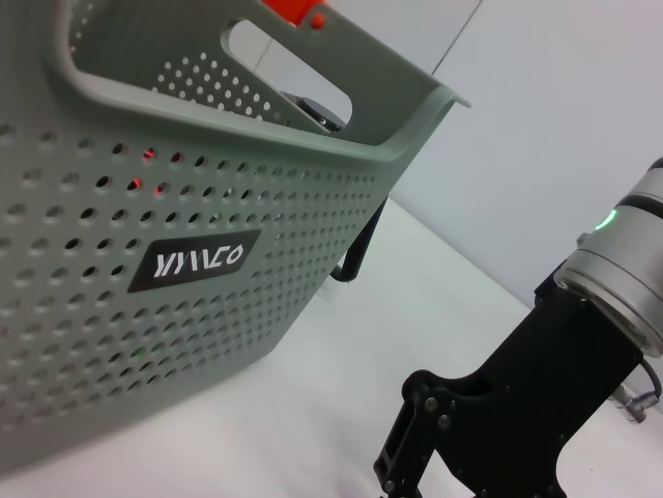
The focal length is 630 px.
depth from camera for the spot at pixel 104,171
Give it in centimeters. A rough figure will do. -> 16
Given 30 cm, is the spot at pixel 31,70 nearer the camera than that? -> yes
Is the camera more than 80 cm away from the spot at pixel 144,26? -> no
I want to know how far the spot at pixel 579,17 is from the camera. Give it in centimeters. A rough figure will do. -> 84
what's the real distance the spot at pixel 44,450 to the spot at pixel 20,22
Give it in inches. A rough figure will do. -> 7
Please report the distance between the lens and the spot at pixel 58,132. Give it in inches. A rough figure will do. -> 6
